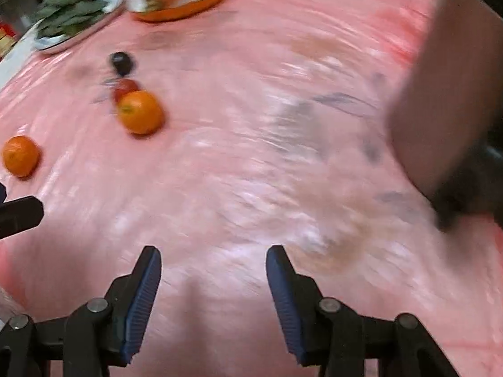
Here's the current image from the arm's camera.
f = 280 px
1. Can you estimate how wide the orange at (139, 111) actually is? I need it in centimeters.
3.6
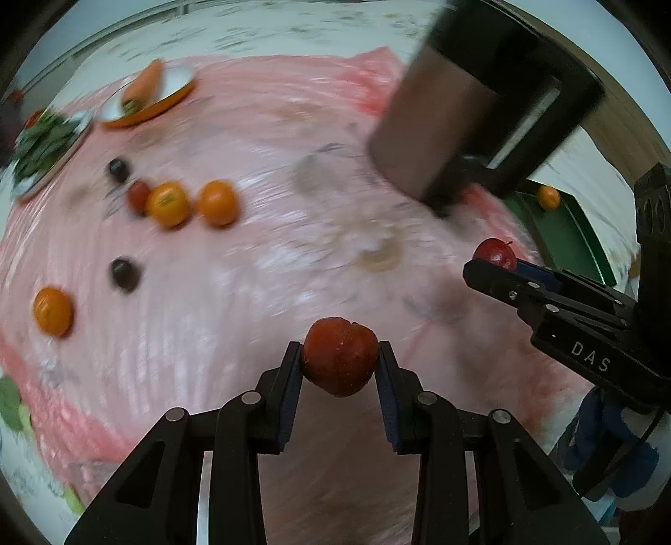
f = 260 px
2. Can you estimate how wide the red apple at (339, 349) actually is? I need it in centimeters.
3.1
